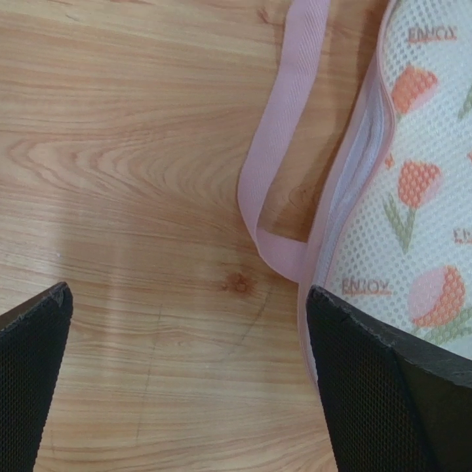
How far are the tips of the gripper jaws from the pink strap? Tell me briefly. The pink strap lies roughly 4 in from the fingertips.
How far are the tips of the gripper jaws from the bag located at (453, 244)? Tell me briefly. The bag located at (453, 244) lies roughly 5 in from the fingertips.
